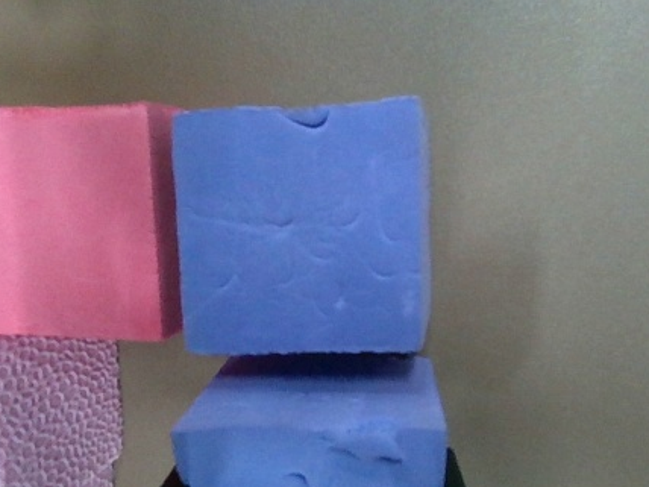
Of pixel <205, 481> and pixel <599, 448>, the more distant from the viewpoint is pixel <599, 448>.
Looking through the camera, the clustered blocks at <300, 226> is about 13.7 centimeters away.
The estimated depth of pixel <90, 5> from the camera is 20.7 centimeters.
